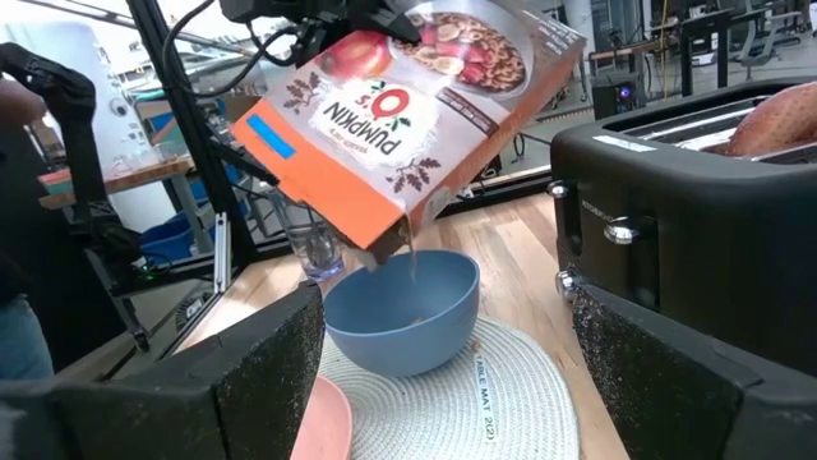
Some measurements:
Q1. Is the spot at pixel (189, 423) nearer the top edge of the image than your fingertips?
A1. No.

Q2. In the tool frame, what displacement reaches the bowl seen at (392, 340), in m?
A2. Left by 0.025 m, down by 0.130 m, forward by 0.166 m.

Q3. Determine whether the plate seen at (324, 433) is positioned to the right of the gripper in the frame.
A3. no

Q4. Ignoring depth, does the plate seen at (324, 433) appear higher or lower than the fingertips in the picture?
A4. Lower.

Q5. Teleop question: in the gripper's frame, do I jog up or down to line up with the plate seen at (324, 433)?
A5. Down.

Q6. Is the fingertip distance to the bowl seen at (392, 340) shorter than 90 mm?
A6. no

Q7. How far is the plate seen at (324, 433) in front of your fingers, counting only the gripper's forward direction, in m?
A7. Roughly 0.147 m.

